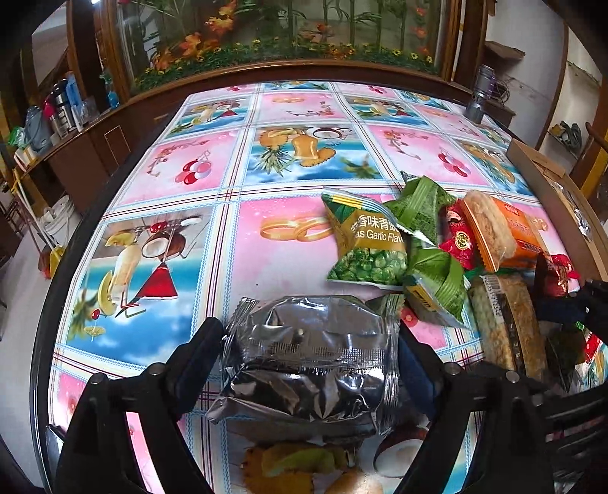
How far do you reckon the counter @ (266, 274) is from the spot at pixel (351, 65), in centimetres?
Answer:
~122.7 centimetres
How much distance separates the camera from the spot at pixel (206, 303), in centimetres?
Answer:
~13.0 centimetres
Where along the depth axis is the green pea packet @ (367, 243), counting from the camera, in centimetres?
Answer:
~12.4 centimetres
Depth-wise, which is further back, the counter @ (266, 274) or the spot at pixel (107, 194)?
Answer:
the spot at pixel (107, 194)
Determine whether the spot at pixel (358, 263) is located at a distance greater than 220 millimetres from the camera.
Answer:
no
